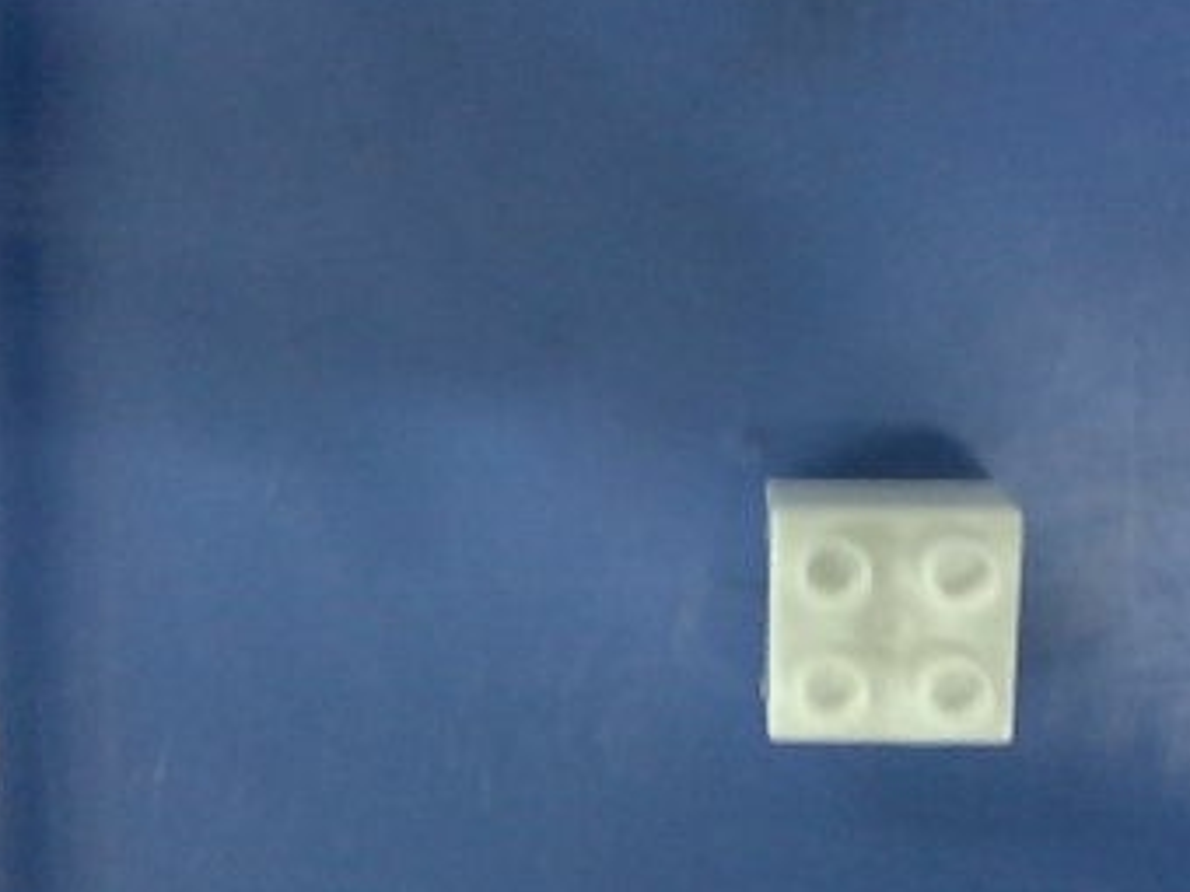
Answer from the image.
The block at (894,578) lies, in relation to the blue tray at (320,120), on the right side of it in the image.
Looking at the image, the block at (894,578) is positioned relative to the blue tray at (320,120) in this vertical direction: down.
